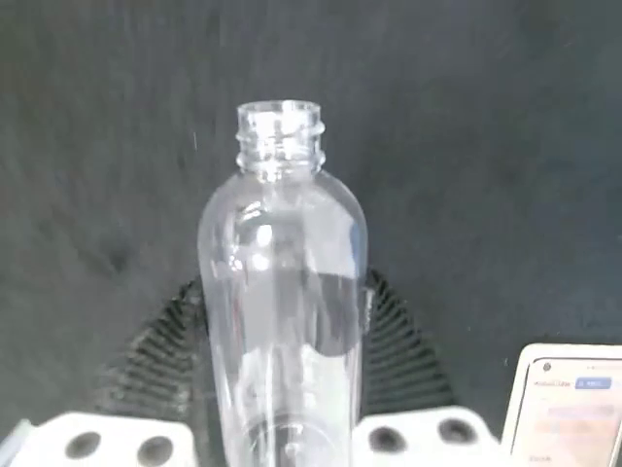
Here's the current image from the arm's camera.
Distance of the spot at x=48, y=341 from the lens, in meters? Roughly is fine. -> 0.20 meters
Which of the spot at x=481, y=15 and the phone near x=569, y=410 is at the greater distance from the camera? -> the phone near x=569, y=410
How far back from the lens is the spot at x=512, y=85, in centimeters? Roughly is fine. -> 21 centimeters
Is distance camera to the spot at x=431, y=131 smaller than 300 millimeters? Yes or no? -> yes
